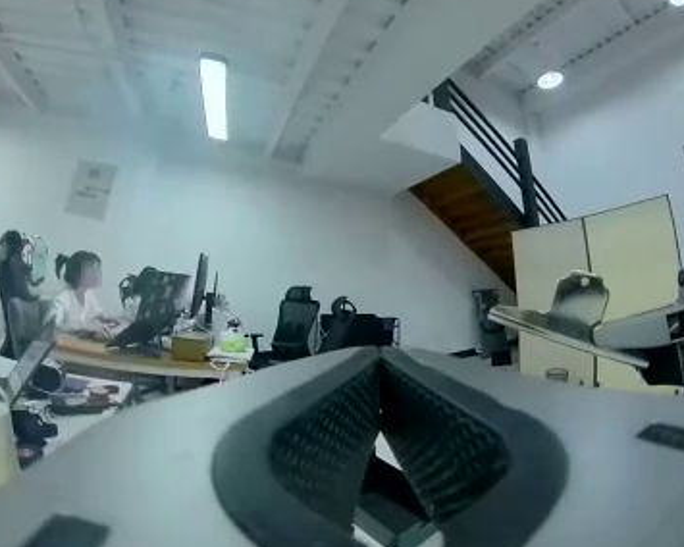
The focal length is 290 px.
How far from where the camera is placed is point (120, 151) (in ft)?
10.174

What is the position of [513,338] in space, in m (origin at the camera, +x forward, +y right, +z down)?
(5.661, 3.557, 1.519)

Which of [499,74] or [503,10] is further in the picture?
[499,74]

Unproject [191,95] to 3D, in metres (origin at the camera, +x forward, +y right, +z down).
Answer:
(2.828, -1.830, -1.961)

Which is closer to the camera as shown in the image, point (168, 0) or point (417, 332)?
point (168, 0)

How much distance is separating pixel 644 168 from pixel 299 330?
298.49 inches

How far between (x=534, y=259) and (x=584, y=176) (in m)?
4.355

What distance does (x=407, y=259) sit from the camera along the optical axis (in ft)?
16.158

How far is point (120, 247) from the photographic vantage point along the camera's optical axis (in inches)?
124.36

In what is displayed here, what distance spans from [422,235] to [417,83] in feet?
11.235

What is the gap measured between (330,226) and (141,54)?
3248 mm

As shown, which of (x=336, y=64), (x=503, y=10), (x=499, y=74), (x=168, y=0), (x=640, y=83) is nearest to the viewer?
(x=503, y=10)

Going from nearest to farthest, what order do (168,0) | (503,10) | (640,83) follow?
(503,10) < (168,0) < (640,83)

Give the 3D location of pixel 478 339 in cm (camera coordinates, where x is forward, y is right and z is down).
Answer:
(546.7, 264.1, 140.6)

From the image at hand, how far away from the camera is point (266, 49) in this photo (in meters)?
2.094

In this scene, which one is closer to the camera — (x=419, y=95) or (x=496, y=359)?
(x=419, y=95)

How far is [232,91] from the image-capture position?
2.741 m

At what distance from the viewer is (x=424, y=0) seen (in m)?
1.334

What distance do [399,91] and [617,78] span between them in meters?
7.221

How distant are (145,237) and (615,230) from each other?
18.036ft

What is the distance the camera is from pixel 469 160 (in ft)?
12.098

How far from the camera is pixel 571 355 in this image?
298.0 centimetres

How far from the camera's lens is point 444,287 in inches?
204.73
